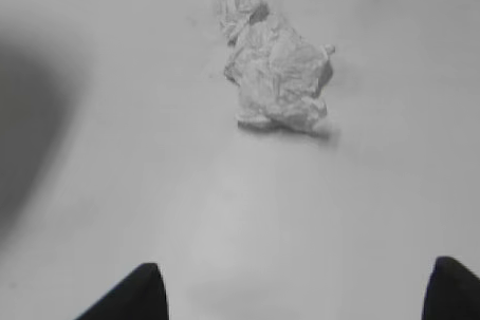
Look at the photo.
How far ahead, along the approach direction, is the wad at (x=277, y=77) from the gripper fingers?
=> Approximately 23.4 centimeters.
